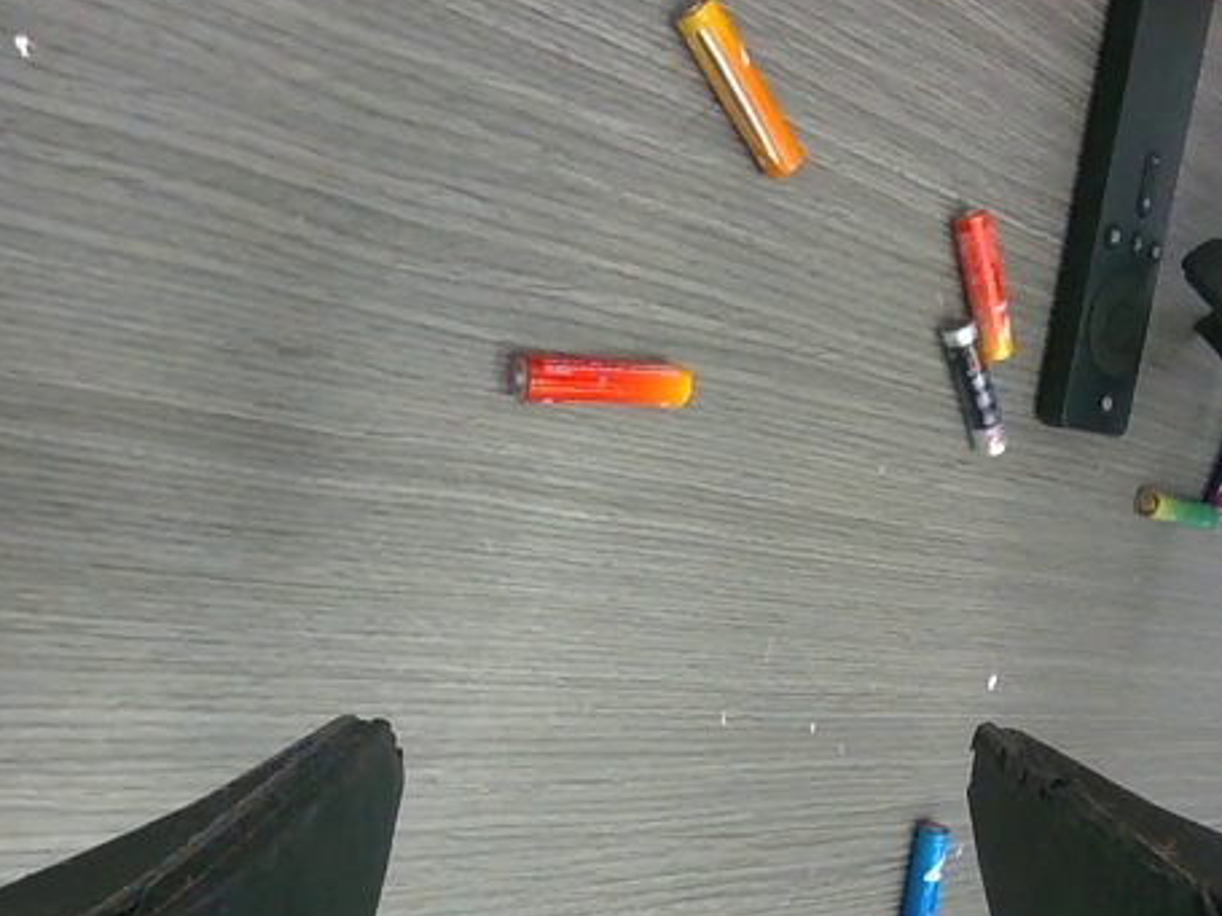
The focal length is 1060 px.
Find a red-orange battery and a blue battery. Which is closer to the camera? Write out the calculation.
Red-orange battery: pixel (976, 232), depth ≈ 29.6 cm
Blue battery: pixel (922, 901), depth ≈ 35.3 cm
Comparison: 29.6 < 35.3
Closer to the camera: red-orange battery
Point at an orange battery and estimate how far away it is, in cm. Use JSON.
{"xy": [592, 380], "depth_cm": 23.7}
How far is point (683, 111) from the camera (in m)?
0.24
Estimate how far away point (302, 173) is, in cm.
20.0
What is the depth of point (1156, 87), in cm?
32.0
